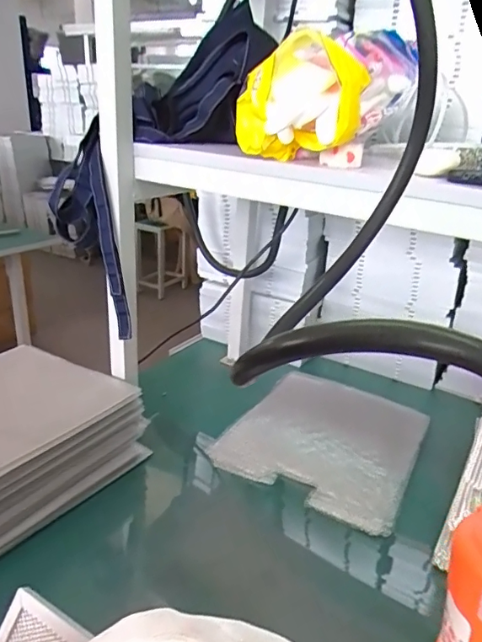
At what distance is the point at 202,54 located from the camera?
0.629m

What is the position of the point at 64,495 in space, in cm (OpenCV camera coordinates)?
(-23.3, 23.1, 65.5)

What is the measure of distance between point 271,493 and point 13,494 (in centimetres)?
88.1

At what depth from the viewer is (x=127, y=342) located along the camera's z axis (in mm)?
723

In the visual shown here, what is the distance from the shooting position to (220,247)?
1039 millimetres

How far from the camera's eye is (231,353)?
3.542 ft

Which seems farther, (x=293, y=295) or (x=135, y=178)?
(x=293, y=295)

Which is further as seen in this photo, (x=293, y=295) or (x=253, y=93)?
(x=293, y=295)

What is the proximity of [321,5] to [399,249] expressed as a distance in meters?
0.433

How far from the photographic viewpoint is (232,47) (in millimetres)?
596

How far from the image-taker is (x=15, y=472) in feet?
1.923

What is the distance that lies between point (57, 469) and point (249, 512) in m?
0.841

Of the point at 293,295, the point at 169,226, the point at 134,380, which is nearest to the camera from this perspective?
the point at 134,380

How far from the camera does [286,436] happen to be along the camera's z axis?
80.7 cm

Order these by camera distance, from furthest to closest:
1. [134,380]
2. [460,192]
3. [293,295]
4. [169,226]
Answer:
[169,226] > [293,295] > [134,380] > [460,192]

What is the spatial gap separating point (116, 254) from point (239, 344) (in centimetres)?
44.5

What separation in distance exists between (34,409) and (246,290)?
18.03 inches

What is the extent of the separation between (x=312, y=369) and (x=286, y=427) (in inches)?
9.66

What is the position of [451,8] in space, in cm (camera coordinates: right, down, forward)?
(31.0, -46.2, 73.2)

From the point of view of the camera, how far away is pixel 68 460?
25.59 inches

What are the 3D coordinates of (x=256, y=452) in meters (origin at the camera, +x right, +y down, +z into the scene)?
(0.024, 0.207, 0.777)

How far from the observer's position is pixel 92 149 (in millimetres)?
631

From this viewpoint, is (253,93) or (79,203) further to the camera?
(79,203)
